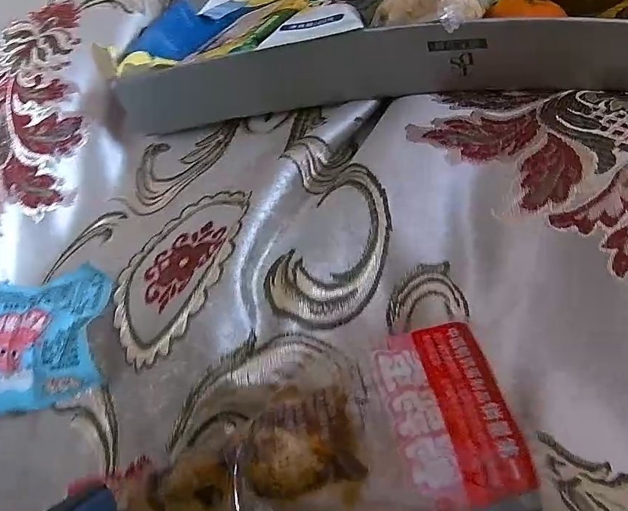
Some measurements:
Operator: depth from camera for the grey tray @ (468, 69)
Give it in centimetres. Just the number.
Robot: 21.3
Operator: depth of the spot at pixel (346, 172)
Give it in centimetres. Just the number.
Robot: 20.8
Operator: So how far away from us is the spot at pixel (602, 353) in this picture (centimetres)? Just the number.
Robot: 14.8
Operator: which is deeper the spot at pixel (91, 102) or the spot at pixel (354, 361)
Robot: spot at pixel (91, 102)
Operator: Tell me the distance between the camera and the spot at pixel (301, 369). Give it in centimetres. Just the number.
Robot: 16.2
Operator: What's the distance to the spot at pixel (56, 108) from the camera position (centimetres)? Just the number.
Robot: 28.6
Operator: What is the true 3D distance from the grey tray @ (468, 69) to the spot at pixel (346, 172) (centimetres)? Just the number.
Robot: 7.0
